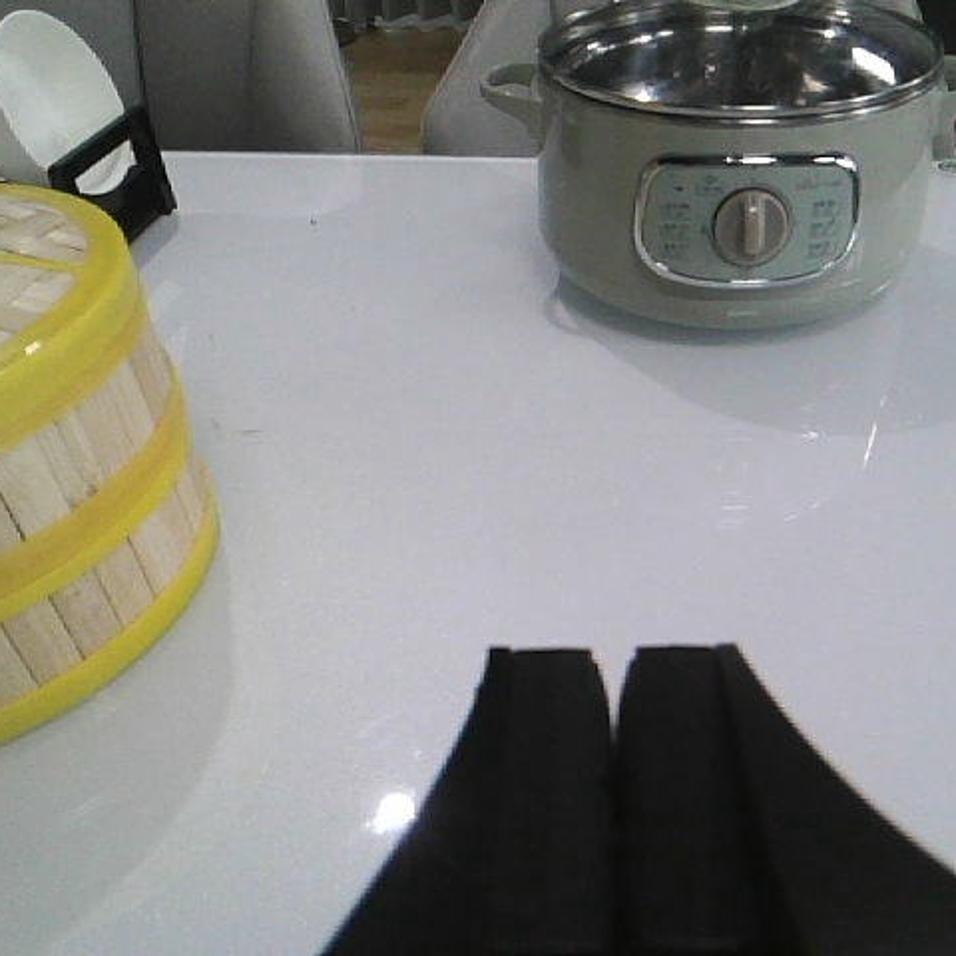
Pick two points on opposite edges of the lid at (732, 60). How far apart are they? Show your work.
True span: about 23.2 cm
Endpoints: (540, 60), (941, 60)
Span in pixels = 941 - 540 = 401 px
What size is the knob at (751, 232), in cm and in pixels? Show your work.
True span: about 4.1 cm
Endpoints: (751, 188), (751, 265)
Span in pixels = 265 - 188 = 77 px
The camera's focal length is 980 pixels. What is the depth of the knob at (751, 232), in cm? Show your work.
Distance = focal length * true span / span in pixels = 980 * 4.1 / 77 = 52.2 cm
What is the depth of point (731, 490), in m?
0.479
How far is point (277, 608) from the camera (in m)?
0.429
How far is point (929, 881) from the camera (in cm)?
7.4
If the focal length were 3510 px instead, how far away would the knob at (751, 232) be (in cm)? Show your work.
Distance = focal length * true span / span in pixels = 3510 * 4.1 / 77 = 186.9 cm
